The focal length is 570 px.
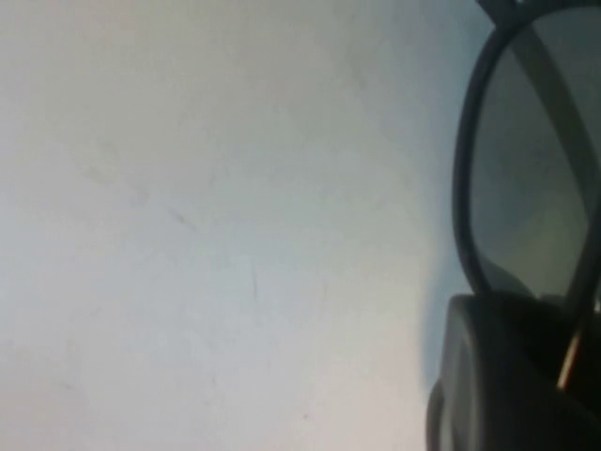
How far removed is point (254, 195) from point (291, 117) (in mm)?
23

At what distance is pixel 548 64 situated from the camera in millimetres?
135

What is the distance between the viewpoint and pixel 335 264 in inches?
6.29

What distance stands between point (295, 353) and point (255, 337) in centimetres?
1.3

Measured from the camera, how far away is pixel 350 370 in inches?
6.71

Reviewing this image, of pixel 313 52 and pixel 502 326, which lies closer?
pixel 502 326

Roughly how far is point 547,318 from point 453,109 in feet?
0.18

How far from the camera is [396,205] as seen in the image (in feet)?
0.50

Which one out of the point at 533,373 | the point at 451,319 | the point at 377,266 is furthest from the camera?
the point at 377,266

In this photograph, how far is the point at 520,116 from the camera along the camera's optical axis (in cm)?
13.8

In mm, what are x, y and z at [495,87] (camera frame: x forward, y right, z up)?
(135, 46, 35)

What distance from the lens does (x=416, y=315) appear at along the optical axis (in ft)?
0.53

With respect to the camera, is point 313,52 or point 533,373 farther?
point 313,52

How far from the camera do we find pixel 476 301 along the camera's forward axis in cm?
11.2

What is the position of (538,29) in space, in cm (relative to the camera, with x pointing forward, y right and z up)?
(13.4, 5.6, 4.9)

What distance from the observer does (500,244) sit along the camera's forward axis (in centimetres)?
14.8

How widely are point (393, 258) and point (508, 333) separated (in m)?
0.06

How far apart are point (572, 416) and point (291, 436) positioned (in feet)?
0.41

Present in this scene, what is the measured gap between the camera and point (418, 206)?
15.0 cm

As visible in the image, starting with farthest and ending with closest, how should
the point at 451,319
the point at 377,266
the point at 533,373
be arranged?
the point at 377,266
the point at 451,319
the point at 533,373

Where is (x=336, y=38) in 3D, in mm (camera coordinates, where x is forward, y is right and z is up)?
(139, 9, 49)

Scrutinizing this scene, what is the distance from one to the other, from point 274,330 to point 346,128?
63 millimetres

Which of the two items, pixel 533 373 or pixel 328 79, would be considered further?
pixel 328 79
